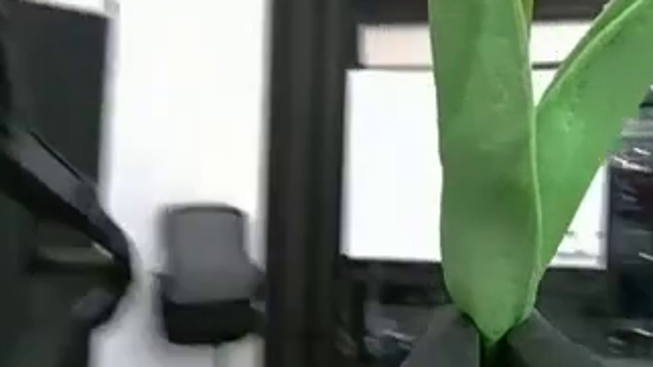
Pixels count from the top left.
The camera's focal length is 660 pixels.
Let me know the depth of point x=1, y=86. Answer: 0.45 m
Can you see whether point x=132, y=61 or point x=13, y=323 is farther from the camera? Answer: point x=132, y=61
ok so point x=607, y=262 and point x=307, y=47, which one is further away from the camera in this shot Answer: point x=607, y=262
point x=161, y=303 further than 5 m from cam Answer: no
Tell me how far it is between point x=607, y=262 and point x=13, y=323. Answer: 2.28 m
